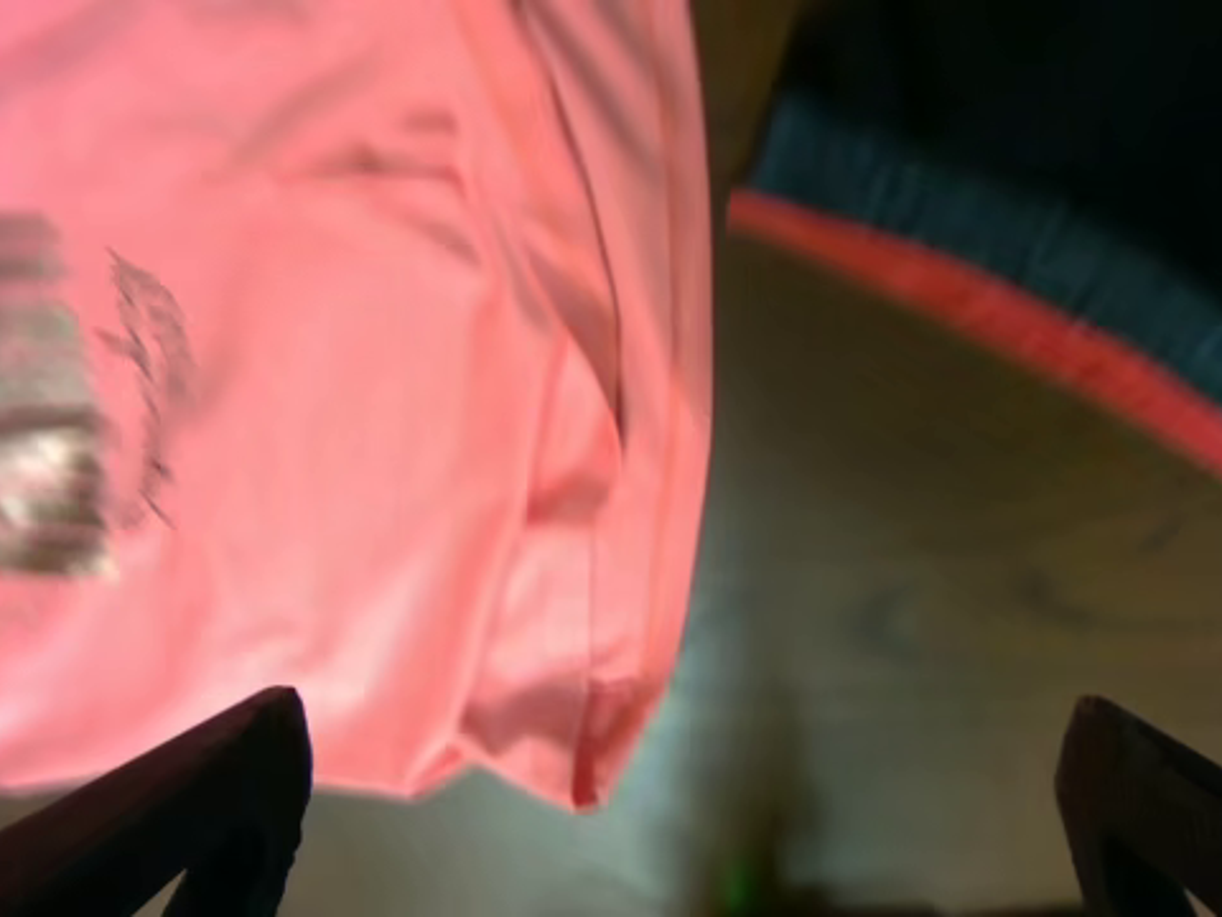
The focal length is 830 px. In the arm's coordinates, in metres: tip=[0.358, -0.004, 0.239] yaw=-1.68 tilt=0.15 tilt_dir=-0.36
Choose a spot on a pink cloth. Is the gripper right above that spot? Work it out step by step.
Pink cloth: pixel (296, 347)
Going straight down, the gripper lands at: (662, 369)
Error right in the image ≈ -0.148 m
Error up in the image ≈ 0.008 m
Image right, in the arm's axes = (cos(yaw), sin(yaw)) = (cos(-1.68), sin(-1.68)) = (-0.109, -0.994)
Image up, in the arm's axes = (-sin(yaw), cos(yaw)) = (0.994, -0.109)
Move = error right × image right + error up × image up = -0.148 × (-0.109, -0.994) + 0.008 × (0.994, -0.109) = (0.024, 0.146) m
Target = tip + move = (0.358, -0.004) + (0.024, 0.146) = (0.382, 0.142) m
Length of the move = √(0.024² + 0.146²) = 0.148 m
Lined up (within 0.02 m)? 0.148 ≥ 0.02, so no
